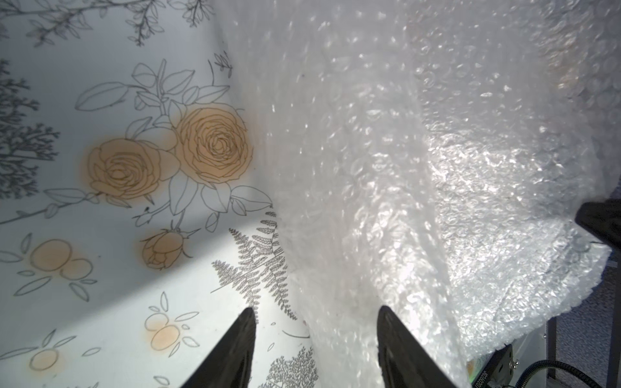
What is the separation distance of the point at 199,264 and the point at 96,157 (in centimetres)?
6.5

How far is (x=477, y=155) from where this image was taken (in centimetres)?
15.3

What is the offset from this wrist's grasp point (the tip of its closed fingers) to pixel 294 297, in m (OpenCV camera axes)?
(-0.013, 0.018, 0.057)

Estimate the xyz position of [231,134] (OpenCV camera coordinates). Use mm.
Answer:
(-46, -30, 122)

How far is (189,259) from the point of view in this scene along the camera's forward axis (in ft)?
0.384

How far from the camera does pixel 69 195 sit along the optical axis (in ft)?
0.302

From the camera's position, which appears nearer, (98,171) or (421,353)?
(421,353)

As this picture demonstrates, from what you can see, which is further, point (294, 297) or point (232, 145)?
point (294, 297)

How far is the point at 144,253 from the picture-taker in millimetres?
107

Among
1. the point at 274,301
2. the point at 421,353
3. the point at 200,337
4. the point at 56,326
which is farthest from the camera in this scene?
the point at 274,301

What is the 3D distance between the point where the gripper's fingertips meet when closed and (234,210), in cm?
6.9

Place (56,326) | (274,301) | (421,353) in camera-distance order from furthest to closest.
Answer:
(274,301) > (56,326) > (421,353)

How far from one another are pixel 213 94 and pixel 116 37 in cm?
4.2

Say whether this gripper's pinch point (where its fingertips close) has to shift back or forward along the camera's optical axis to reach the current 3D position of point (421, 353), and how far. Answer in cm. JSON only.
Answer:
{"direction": "back", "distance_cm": 2.8}

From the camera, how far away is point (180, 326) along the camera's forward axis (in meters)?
0.117

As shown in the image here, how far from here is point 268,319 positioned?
0.143 metres

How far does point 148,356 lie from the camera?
0.111 metres

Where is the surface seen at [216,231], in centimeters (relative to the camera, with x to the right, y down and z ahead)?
(-5.4, 2.0, 12.3)

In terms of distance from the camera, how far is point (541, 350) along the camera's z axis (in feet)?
1.602

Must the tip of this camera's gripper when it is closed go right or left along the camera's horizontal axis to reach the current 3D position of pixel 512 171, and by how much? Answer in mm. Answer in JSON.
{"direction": "right", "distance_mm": 142}

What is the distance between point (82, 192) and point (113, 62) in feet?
0.180

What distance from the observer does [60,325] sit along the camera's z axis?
0.094 metres

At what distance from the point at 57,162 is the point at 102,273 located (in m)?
0.048

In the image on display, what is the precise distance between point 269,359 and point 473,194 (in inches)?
7.07

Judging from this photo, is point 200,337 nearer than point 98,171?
No

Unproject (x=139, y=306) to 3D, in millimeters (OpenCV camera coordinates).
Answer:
(-86, 52, 108)
